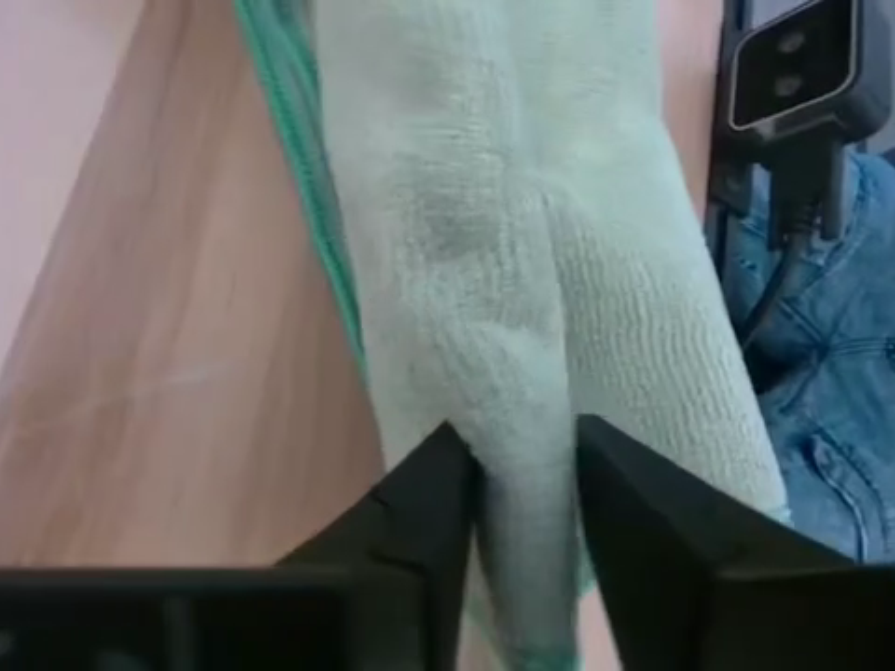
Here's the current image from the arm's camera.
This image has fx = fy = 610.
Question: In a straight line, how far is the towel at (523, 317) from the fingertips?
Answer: ~2.4cm.

